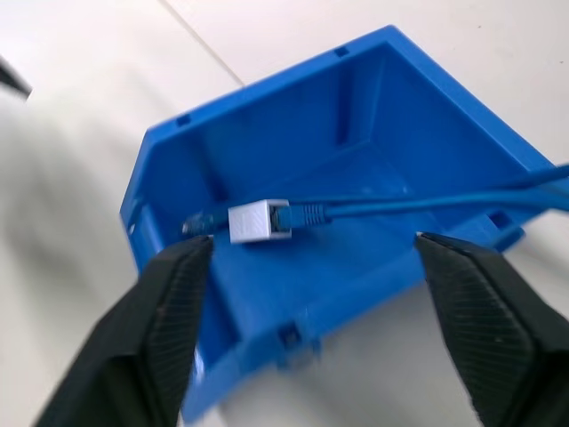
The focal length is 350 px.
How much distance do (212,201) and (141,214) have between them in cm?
4.7

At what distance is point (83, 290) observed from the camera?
8.86 inches

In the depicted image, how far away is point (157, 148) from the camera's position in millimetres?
168

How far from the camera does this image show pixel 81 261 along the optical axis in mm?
235

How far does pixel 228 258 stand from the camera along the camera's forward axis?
20.9 cm

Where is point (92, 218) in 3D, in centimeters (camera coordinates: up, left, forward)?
(-0.3, 13.6, 25.2)

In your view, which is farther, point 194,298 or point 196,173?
point 196,173

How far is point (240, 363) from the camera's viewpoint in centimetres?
11.9

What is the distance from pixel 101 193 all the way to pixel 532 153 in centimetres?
26.5

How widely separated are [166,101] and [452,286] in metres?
0.280

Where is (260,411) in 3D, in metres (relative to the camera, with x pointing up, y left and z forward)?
(-0.097, 0.009, 0.172)

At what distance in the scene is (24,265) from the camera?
9.39 inches

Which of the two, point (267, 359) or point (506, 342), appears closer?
point (506, 342)

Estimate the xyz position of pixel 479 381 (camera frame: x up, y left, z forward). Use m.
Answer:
(-0.034, -0.041, 0.071)

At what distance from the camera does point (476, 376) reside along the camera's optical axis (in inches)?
2.85

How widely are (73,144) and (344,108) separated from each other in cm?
22.4

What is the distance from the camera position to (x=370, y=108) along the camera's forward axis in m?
0.215

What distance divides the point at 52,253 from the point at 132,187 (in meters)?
0.111

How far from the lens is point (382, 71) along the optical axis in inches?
7.58

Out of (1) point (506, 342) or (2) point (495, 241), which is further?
(2) point (495, 241)

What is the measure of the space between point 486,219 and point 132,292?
4.86 inches

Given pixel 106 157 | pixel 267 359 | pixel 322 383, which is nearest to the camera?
pixel 267 359

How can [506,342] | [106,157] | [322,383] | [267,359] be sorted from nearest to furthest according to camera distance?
[506,342], [267,359], [322,383], [106,157]
